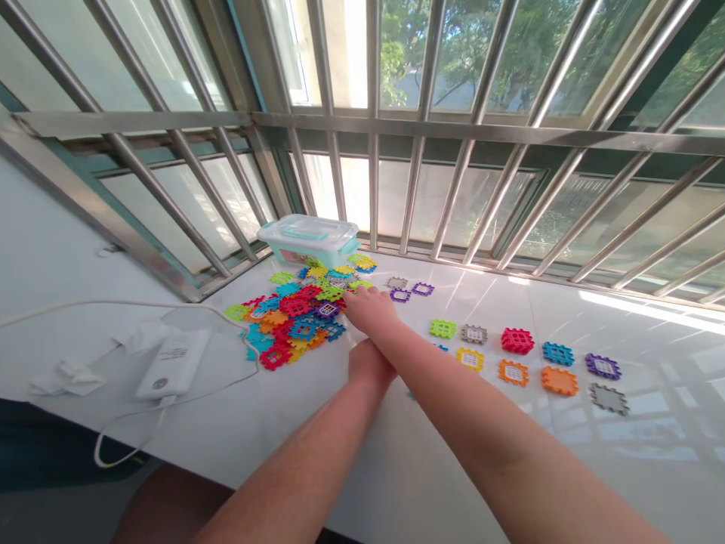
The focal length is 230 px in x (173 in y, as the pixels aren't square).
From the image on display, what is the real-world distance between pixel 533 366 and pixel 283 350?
488 millimetres

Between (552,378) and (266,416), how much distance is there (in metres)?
0.50

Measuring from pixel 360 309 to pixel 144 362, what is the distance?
1.343 feet

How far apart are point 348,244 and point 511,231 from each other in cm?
45.2

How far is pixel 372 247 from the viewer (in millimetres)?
753

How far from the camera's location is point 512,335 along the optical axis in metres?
0.44

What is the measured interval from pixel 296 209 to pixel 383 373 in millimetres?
728

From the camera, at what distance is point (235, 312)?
573mm

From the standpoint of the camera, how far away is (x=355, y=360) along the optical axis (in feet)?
1.35

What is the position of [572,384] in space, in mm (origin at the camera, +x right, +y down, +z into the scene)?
(378, 267, 375)

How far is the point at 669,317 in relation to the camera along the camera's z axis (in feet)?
1.83

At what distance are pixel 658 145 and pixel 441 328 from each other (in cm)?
55.6

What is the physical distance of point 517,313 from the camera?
1.779ft

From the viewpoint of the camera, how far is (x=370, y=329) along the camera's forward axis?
16.28 inches

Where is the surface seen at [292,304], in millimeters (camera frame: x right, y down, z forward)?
(-159, 98, 561)

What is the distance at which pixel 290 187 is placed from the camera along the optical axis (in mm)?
777

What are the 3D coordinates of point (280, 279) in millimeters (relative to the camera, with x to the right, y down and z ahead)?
(-216, 28, 661)

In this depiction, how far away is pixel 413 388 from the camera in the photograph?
1.012 ft
